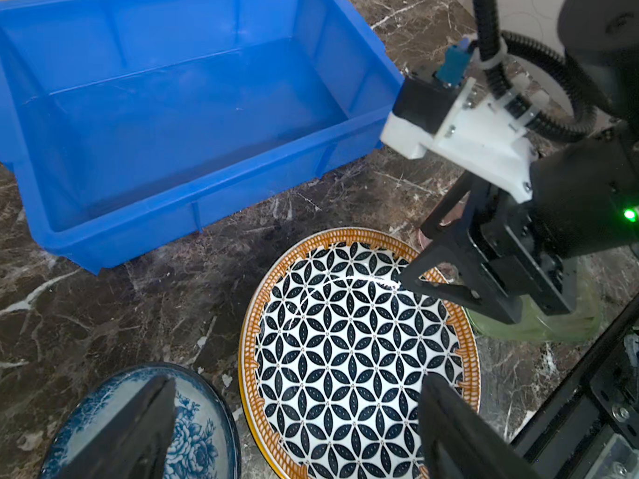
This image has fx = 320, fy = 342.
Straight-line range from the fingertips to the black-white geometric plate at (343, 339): 8 in.
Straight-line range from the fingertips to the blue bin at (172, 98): 15 in.
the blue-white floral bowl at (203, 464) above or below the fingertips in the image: Below.
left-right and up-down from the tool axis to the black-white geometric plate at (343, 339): Right by 2 in, down by 5 in.
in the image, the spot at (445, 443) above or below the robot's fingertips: Below.
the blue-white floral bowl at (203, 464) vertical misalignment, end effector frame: Down by 5 in.
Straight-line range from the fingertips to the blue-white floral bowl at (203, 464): 6 in.
